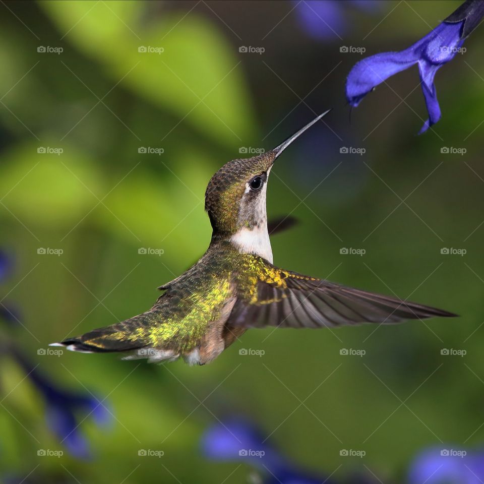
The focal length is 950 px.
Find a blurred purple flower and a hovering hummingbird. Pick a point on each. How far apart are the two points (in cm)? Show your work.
Blurred purple flower: pixel (65, 409), depth ≈ 26.3 cm
Hovering hummingbird: pixel (240, 283), depth ≈ 20.7 cm
Offset across the image ≈ 6.2 cm
Depth offset = 26.3 − 20.7 = 5.6 cm
Straight-line distance = √(offset across the image² + depth offset²) = √(6.2² + 5.6²) = 8.4 cm
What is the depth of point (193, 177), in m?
0.289
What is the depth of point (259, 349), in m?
0.327
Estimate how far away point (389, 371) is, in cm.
33.1
